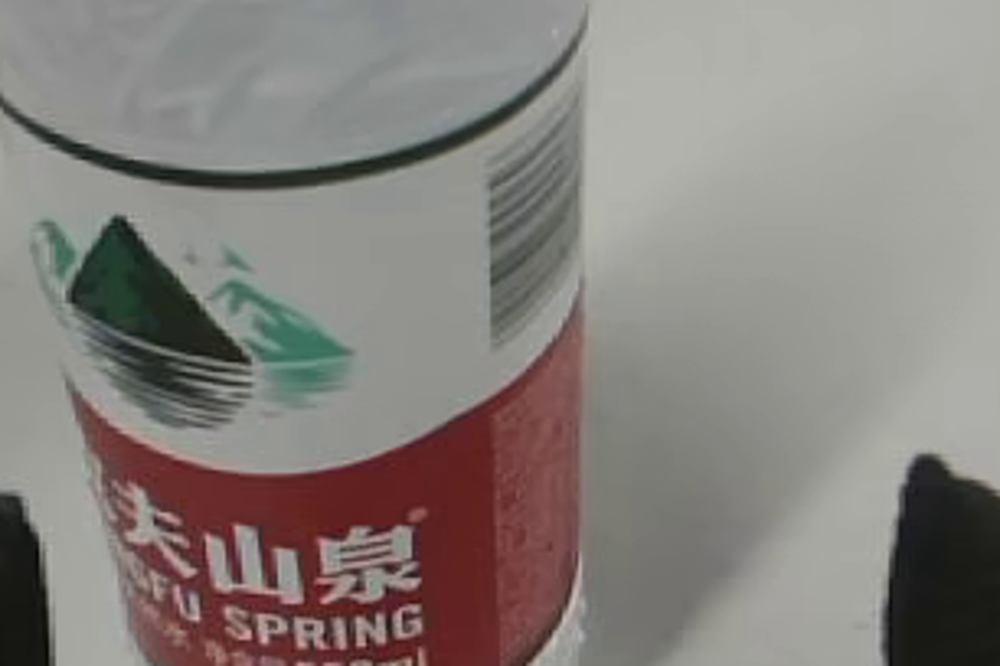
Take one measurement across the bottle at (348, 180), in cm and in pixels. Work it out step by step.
Real size ≈ 5.7 cm
Opposite edges: (21, 203), (579, 164)
Size in the image = sqrt((579 - 21)^2 + (203 - 164)^2) = 559 px
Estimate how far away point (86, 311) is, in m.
0.164
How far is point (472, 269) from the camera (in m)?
0.159
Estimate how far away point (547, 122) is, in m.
0.159
